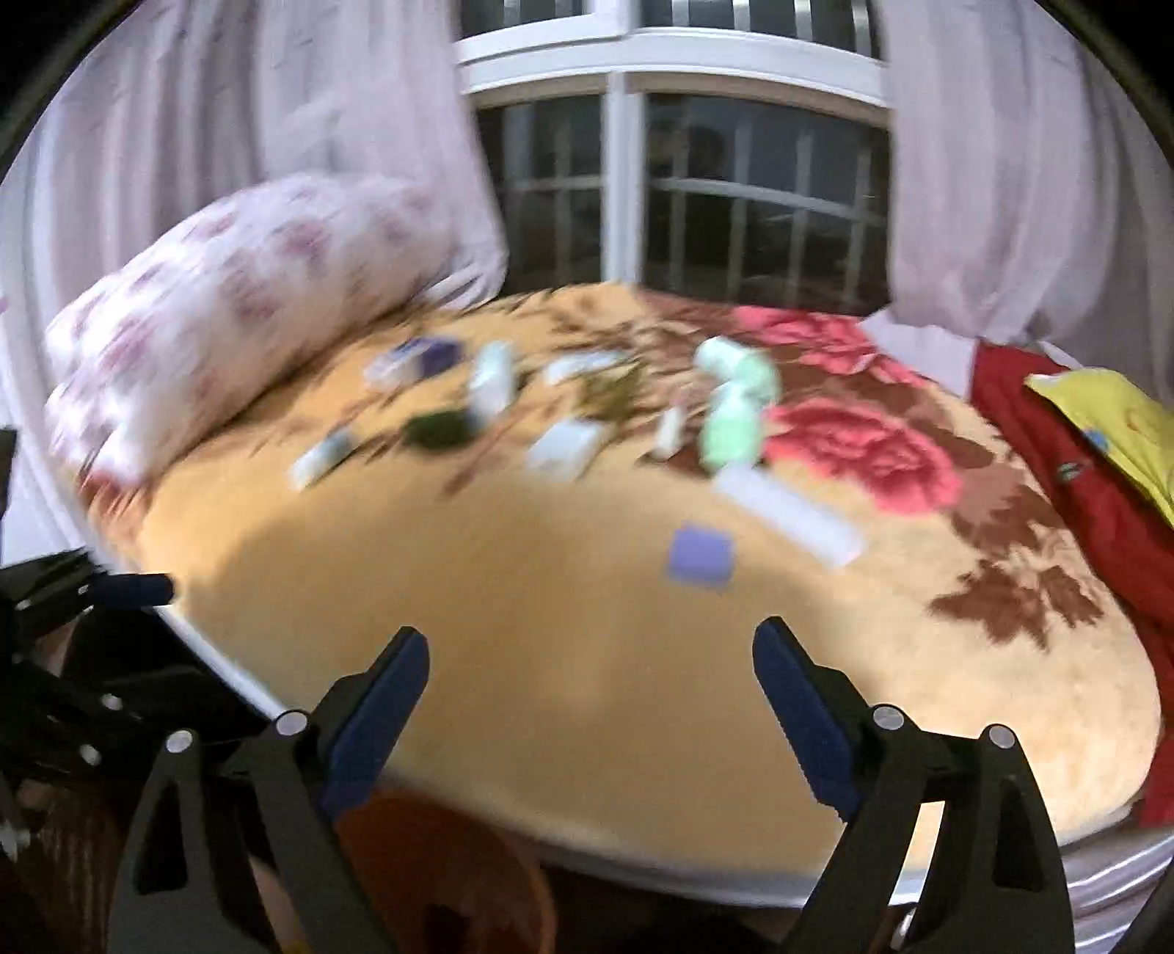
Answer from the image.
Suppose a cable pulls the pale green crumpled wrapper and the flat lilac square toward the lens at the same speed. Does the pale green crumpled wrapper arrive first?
no

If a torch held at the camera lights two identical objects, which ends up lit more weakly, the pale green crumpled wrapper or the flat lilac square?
the pale green crumpled wrapper

